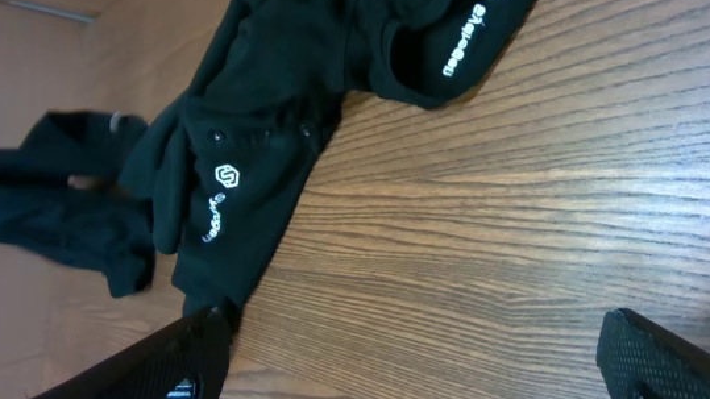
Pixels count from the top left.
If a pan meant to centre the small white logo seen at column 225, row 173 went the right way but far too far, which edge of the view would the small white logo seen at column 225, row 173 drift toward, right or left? Right.
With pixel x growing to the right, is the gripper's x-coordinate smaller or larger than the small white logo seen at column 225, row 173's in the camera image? Larger.
